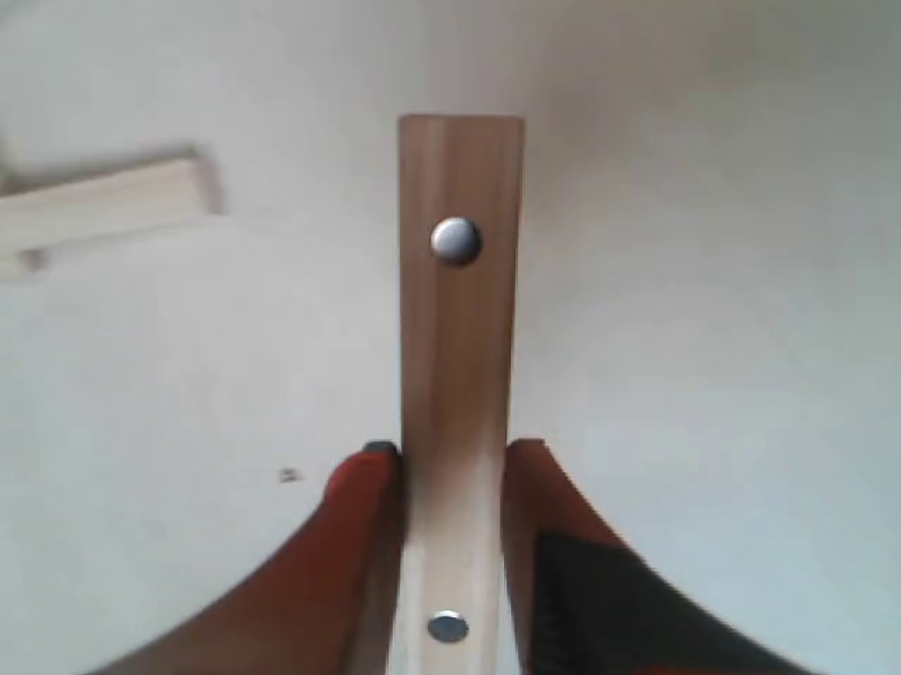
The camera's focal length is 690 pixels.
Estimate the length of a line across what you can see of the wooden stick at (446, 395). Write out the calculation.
Physical size: about 1.6 cm
Edges: (403, 395), (507, 395)
Size in the image = 507 - 403 = 104 px
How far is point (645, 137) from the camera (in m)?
0.17
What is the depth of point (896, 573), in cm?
16.4
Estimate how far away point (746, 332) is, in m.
0.17
